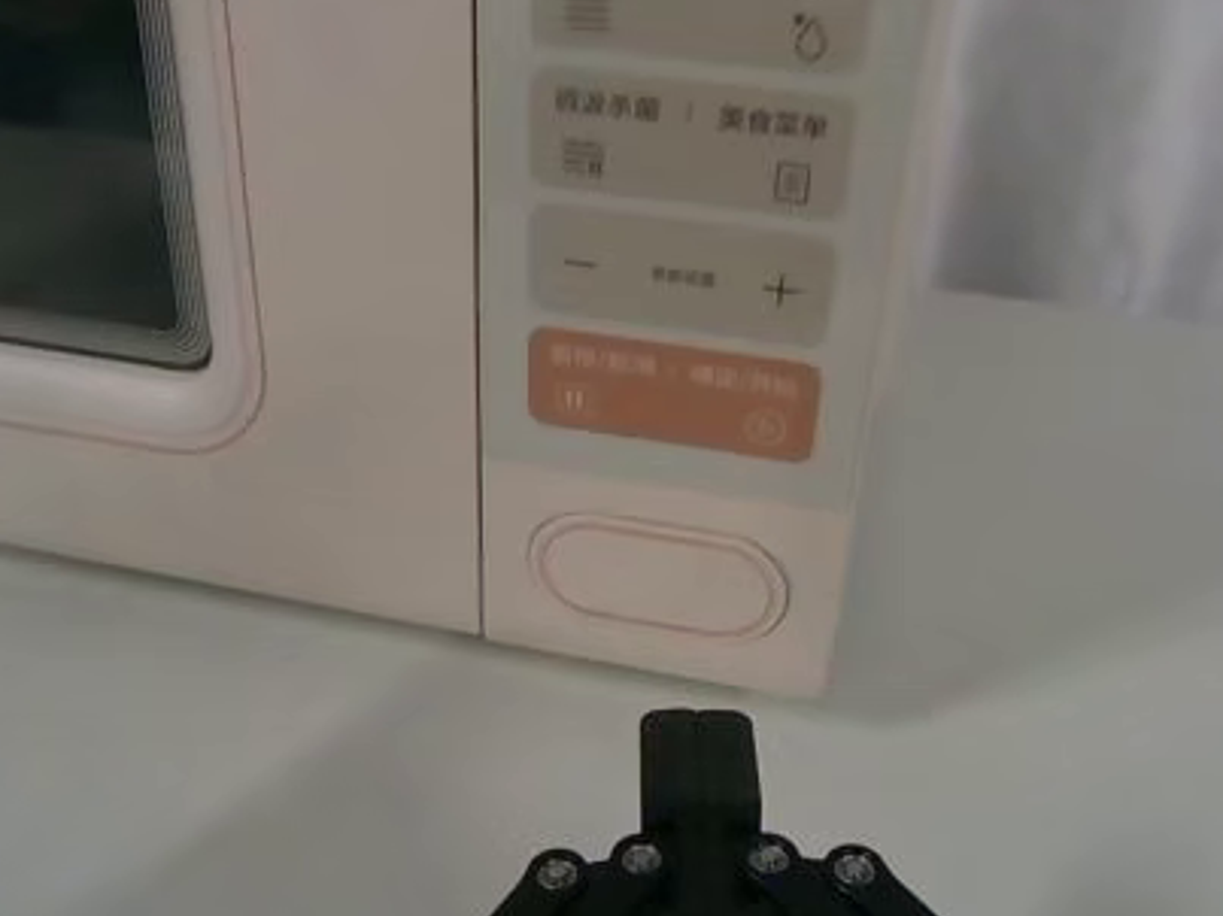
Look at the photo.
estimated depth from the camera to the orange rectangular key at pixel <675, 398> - 241 mm
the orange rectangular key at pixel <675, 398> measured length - 59 mm
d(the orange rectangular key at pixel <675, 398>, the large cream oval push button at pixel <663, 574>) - 45 mm
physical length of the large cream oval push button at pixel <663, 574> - 57 mm
